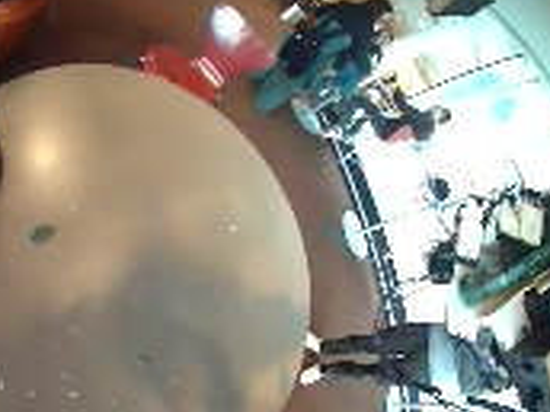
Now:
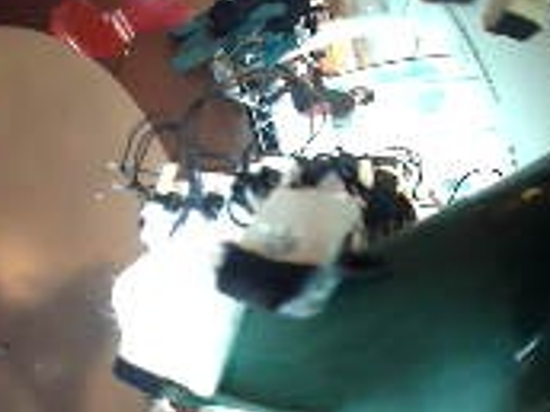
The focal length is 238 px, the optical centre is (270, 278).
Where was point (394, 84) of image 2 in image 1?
[465, 98]
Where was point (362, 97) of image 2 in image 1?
[440, 116]
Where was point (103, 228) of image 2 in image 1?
[236, 253]
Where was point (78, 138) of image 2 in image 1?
[207, 172]
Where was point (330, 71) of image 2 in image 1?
[403, 95]
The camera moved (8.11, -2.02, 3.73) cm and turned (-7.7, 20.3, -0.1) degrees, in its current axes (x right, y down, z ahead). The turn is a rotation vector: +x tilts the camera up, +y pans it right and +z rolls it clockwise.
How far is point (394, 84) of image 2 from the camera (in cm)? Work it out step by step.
Same point in image 1: (465, 98)
Lens distortion: too large to triangulate
Depth by eye: about 246.9 cm
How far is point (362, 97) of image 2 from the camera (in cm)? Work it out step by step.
Same point in image 1: (440, 116)
Lens distortion: too large to triangulate
Depth by eye: about 223.3 cm
